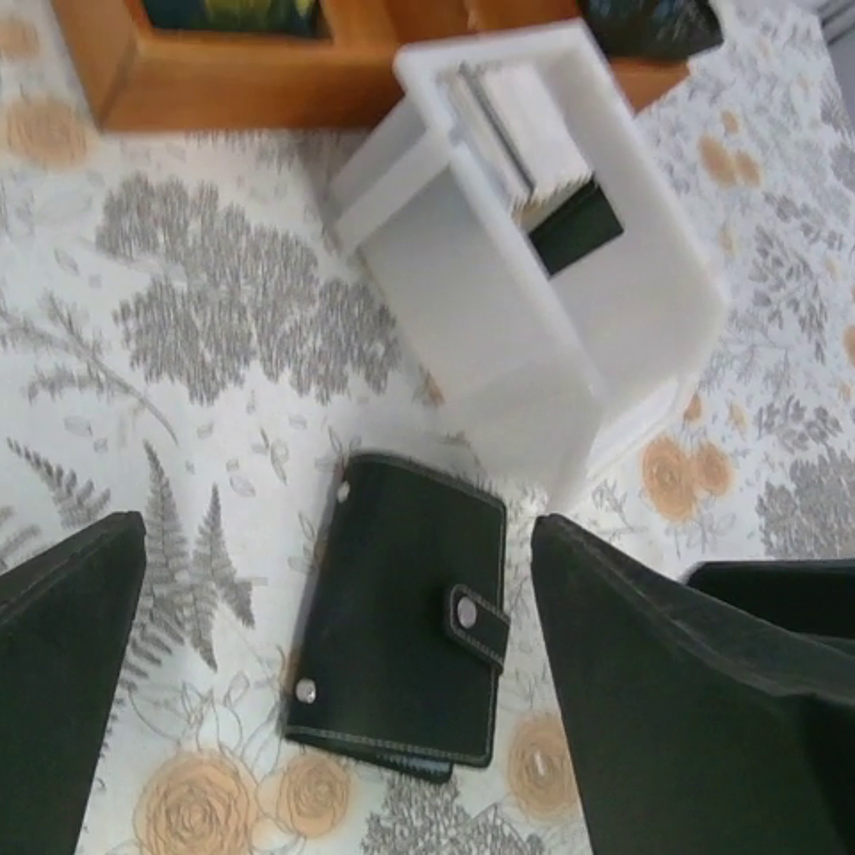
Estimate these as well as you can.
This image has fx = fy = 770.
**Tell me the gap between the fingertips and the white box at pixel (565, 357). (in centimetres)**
14.6

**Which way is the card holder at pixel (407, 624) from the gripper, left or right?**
right

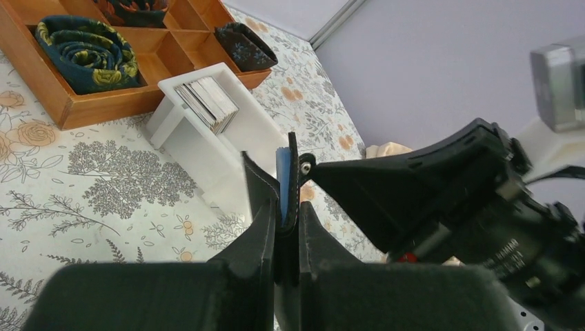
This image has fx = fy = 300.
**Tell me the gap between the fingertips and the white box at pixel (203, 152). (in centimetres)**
21.0

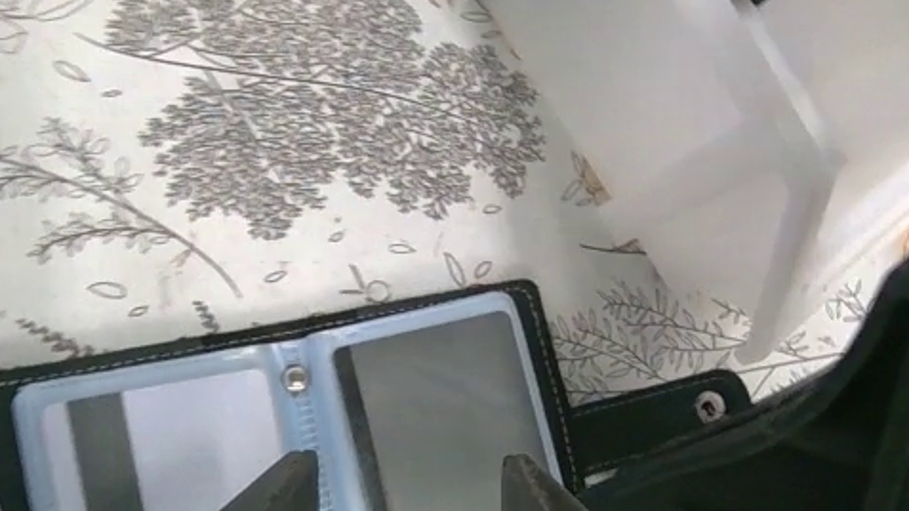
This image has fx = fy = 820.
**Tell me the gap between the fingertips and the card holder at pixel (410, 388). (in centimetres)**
7.4

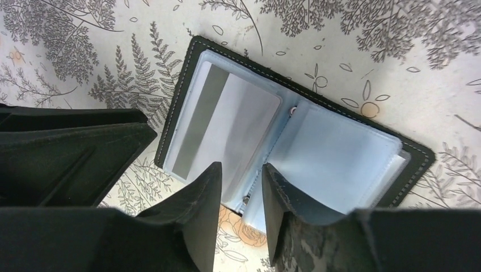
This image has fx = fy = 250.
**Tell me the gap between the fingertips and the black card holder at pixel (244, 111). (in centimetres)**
3.5

